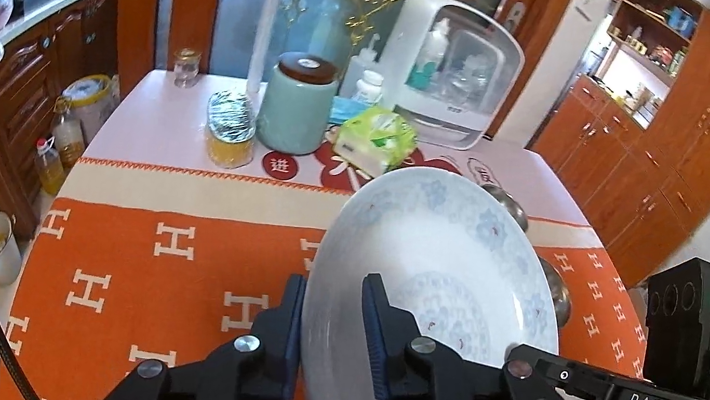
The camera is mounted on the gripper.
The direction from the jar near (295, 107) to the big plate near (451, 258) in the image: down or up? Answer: down
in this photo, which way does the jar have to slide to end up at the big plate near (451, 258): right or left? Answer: right
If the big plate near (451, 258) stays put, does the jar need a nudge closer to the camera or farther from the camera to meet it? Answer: closer
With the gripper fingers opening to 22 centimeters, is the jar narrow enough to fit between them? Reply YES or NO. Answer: YES
